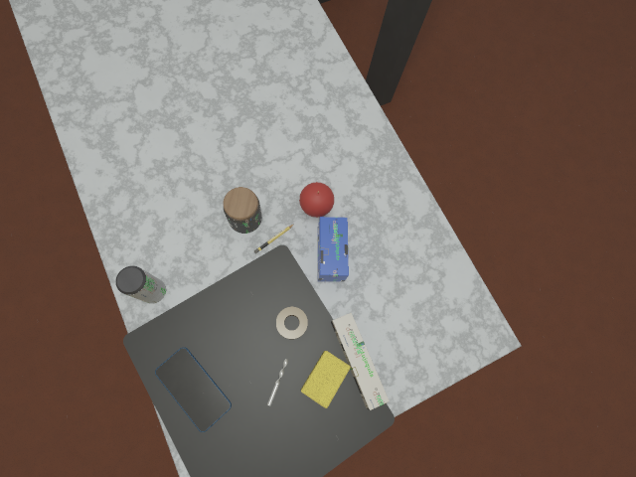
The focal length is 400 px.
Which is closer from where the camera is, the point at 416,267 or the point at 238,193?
the point at 238,193

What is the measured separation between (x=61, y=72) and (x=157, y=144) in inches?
12.30

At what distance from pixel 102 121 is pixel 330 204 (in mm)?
578

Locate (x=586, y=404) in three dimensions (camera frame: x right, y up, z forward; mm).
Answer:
(1079, -668, 1606)

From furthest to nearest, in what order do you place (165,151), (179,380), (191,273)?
(165,151)
(191,273)
(179,380)

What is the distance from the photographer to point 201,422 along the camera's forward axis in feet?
2.537

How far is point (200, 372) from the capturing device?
0.799m

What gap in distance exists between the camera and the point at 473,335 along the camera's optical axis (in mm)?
869

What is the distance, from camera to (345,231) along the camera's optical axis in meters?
0.838

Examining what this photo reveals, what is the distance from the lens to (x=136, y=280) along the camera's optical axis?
0.718 metres

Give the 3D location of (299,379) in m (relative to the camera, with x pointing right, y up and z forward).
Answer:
(-0.037, -0.287, 0.816)

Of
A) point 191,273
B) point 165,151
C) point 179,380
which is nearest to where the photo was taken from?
point 179,380

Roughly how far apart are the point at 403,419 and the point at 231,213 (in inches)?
45.87

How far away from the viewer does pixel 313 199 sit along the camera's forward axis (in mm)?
856

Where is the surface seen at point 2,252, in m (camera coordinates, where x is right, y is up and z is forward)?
(-1.266, -0.058, 1.607)

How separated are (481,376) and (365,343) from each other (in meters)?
0.998

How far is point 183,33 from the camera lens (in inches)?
40.70

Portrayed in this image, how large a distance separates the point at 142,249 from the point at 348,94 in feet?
2.032

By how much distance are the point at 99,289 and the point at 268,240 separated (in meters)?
1.056

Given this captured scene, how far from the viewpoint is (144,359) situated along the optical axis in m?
0.806

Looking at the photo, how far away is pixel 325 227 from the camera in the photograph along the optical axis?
83.7 centimetres

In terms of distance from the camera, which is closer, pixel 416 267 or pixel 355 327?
pixel 355 327

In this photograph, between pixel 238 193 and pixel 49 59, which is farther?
pixel 49 59
